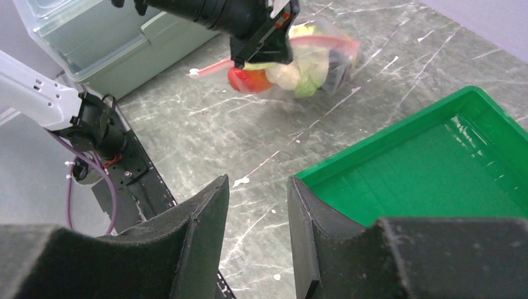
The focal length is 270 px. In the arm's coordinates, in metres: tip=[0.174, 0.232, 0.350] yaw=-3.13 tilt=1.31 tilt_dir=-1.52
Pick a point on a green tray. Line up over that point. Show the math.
Green tray: pixel (439, 166)
Where the gripper would land: (297, 243)
Gap right in the image ~ 0.254 m
Gap up in the image ~ 0.124 m
Image right, in the arm's axes = (cos(yaw), sin(yaw)) = (cos(-3.13), sin(-3.13)) = (-1.000, -0.012)
Image up, in the arm's axes = (-sin(yaw), cos(yaw)) = (0.012, -1.000)
Move = gap right * image right + gap up * image up = 0.254 * (-1.000, -0.012) + 0.124 * (0.012, -1.000) = (-0.253, -0.127) m
New position = tip + move = (0.174, 0.232) + (-0.253, -0.127) = (-0.079, 0.105) m
Length of the move = sqrt((-0.253)**2 + (-0.127)**2) = 0.283 m
Already lined up (within 0.02 m)? 0.283 >= 0.02, so no
